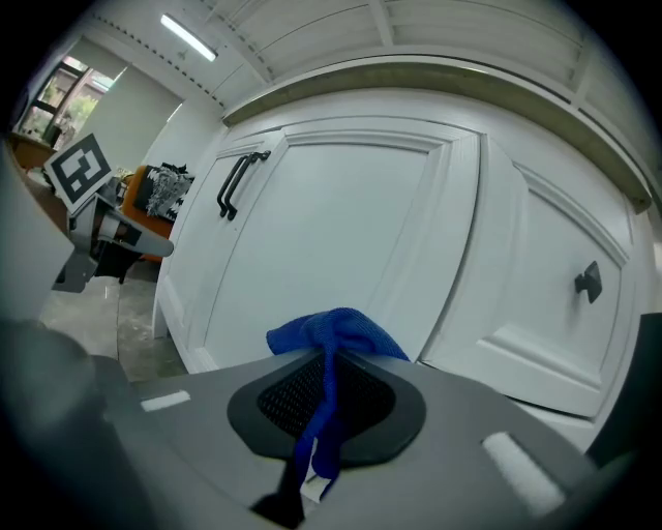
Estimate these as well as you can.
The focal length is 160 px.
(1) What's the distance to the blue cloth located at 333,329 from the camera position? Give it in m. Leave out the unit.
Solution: 0.100
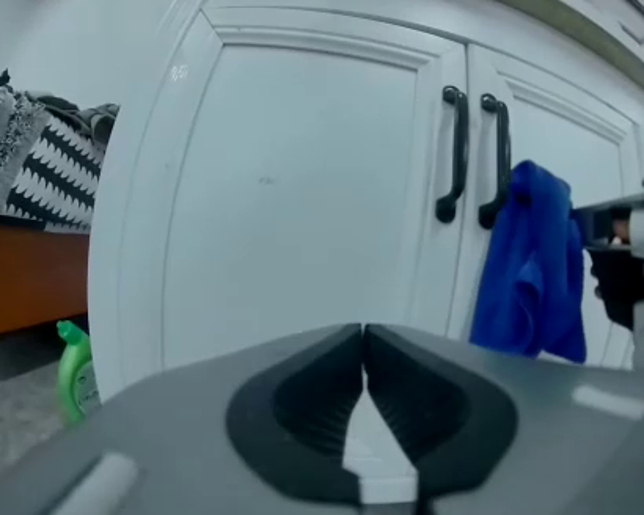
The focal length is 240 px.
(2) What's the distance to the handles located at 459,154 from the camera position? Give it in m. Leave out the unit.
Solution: 0.142
